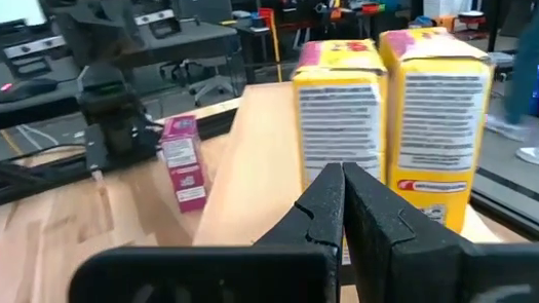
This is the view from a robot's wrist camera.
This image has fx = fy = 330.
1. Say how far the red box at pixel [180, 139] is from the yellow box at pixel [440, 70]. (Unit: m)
The distance is about 0.378 meters.
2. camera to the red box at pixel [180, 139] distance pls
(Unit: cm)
It's about 43.9 centimeters away.
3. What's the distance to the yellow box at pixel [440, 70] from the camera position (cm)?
14.4 centimeters or so.
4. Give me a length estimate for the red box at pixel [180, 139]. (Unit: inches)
Best guess, 5.5 inches.
